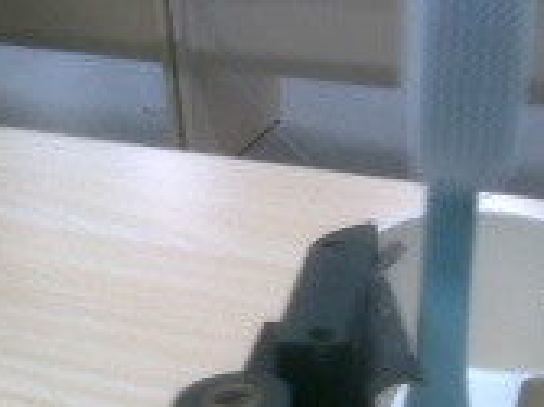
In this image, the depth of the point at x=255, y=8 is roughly 158.1 centimetres.
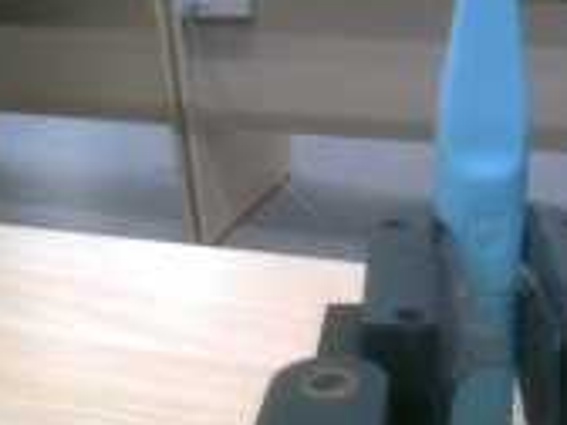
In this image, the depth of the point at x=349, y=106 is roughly 155.4 centimetres.
